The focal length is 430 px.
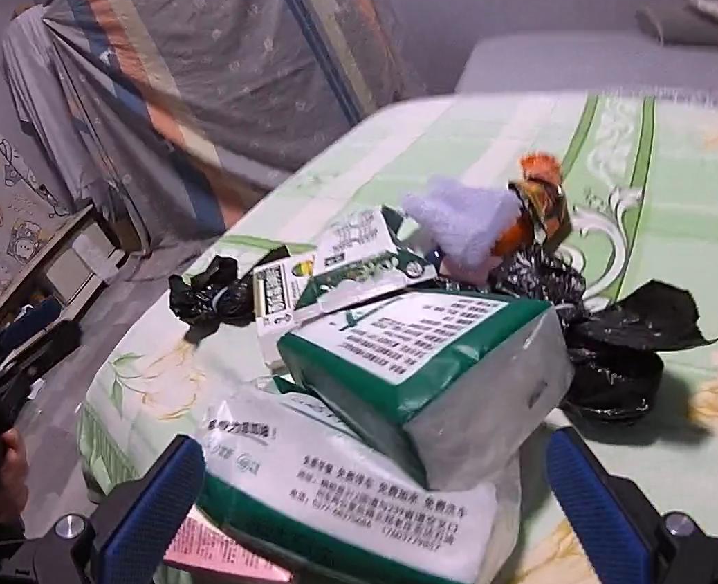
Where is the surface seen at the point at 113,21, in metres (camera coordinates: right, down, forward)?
(-1.117, -1.241, 1.393)

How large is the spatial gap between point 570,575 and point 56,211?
2.916m

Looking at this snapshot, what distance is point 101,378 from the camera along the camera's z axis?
42.0 cm

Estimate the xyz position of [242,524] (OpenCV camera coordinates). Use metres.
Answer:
(-0.050, 0.097, 0.155)

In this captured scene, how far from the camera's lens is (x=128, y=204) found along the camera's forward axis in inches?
85.55

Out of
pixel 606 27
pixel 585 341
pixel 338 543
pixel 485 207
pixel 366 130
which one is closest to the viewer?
pixel 338 543

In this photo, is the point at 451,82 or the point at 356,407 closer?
the point at 356,407

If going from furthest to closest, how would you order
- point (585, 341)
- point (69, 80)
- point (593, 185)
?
point (69, 80)
point (593, 185)
point (585, 341)

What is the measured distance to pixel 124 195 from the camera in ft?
7.018

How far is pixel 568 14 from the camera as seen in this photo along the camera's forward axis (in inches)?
55.59

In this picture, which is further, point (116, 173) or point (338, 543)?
point (116, 173)

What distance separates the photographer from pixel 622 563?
0.060m

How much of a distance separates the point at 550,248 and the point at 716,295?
0.465ft

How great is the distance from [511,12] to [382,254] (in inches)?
73.53

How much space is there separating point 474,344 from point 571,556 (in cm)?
11.6

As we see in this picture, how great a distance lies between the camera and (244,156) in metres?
1.770

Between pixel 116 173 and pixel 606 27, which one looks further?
pixel 116 173

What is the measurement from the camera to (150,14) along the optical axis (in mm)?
1359

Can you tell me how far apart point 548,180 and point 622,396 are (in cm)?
21.4

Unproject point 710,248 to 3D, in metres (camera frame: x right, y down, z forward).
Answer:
(0.274, -0.039, 0.248)

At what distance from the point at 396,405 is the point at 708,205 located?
1.150ft

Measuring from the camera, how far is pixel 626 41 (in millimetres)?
1173

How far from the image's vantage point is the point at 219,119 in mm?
1665
